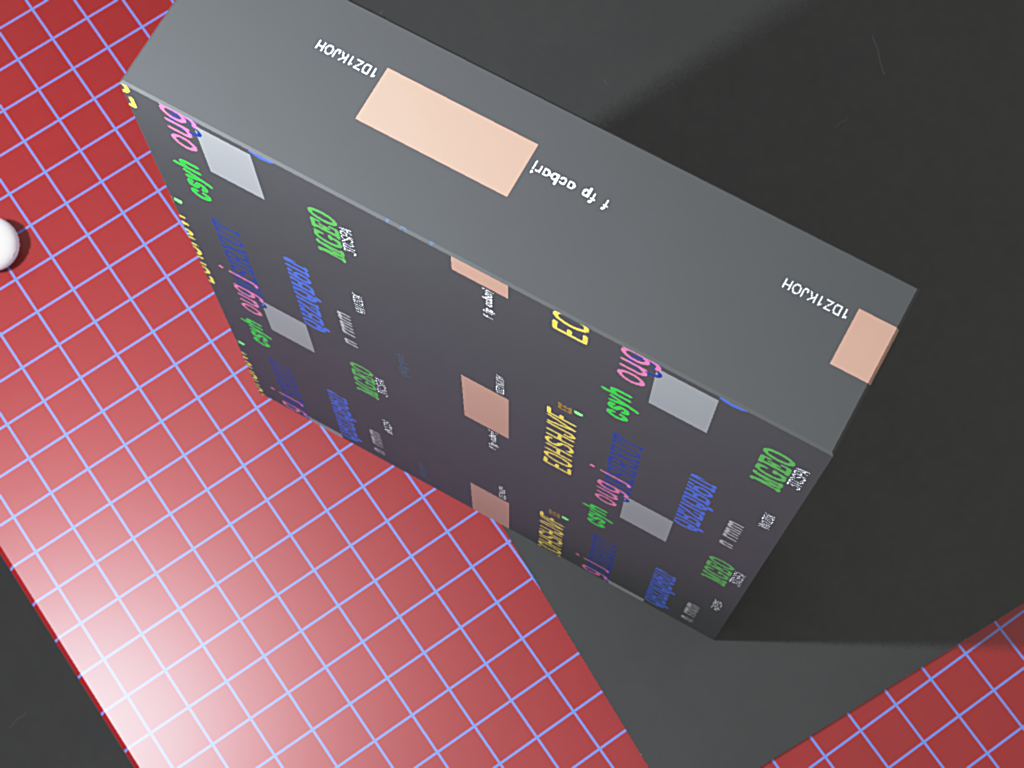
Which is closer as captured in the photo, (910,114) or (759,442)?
(759,442)

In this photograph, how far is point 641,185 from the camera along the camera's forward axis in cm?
49.7

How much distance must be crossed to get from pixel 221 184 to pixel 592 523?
0.695 feet

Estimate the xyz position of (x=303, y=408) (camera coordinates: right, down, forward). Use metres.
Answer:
(-0.086, 0.010, 0.770)

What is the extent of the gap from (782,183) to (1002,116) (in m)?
0.104

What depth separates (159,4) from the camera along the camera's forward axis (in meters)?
0.844

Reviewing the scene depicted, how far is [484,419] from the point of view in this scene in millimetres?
629

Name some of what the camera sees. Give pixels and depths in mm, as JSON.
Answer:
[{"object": "box", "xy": [510, 293], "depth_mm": 494}]

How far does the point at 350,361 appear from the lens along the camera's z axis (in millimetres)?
655

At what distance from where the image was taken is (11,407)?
789 mm

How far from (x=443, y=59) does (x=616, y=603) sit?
0.317 meters

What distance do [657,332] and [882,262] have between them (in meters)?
0.346

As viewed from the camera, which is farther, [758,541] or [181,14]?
[758,541]

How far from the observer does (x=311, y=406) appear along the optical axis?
2.487 feet

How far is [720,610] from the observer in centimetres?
70.2

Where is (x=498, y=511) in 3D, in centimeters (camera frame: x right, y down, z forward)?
(-0.5, 5.1, 75.1)

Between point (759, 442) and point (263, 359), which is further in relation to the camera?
point (263, 359)

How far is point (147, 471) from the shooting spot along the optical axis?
781mm
